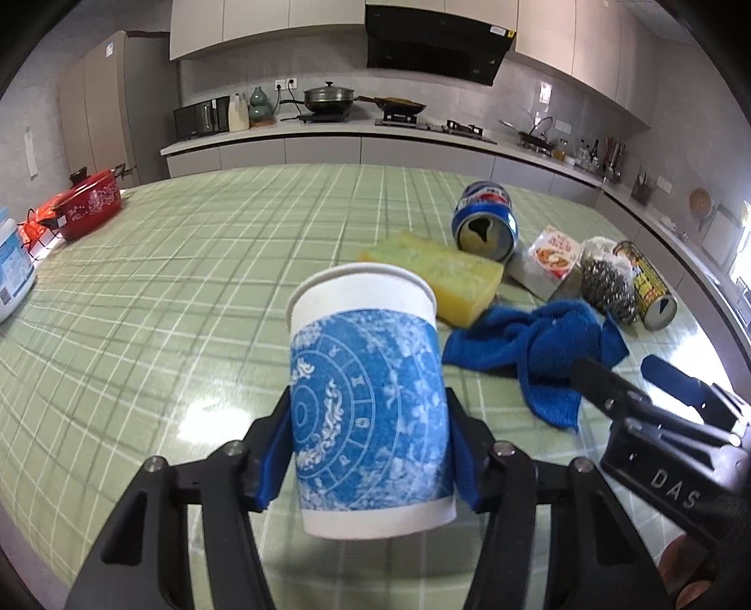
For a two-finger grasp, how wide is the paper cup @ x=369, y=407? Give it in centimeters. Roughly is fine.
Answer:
5 cm.
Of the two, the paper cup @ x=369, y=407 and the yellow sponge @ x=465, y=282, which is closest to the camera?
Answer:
The paper cup.
